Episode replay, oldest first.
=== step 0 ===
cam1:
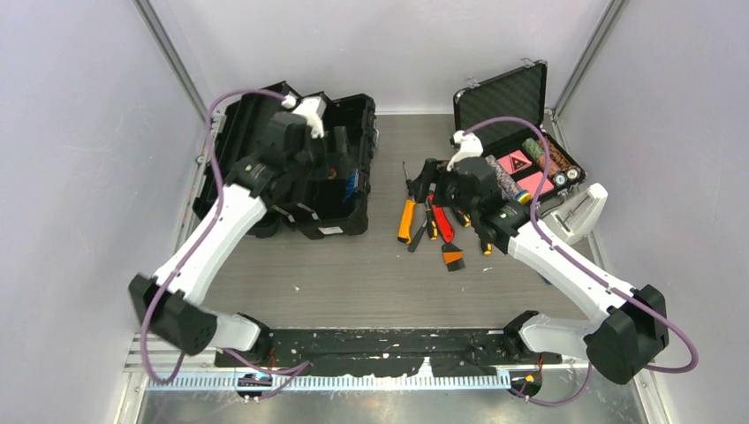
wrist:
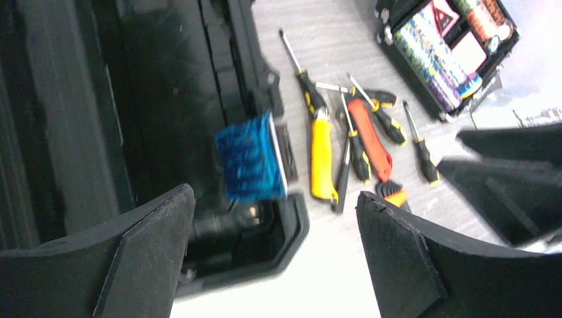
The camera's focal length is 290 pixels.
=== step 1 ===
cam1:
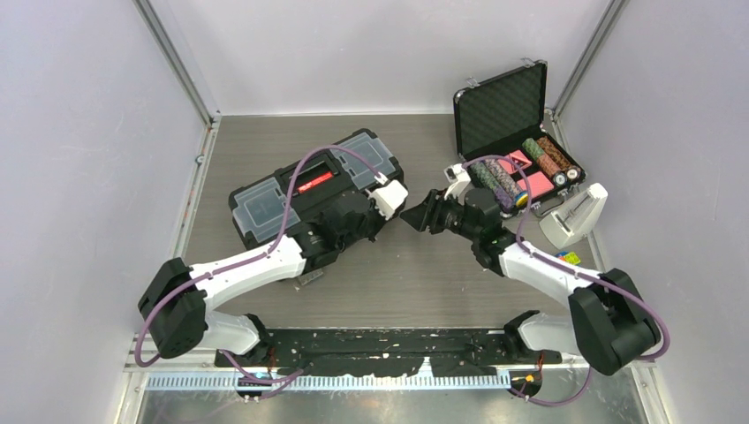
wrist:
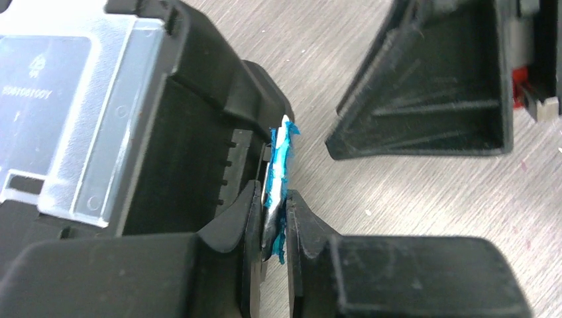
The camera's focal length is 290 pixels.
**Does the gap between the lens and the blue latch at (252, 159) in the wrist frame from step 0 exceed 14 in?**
no

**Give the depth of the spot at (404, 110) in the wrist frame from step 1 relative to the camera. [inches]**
4.9

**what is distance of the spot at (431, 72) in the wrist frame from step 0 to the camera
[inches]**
19.5

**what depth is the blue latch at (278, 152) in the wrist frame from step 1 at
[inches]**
5.4

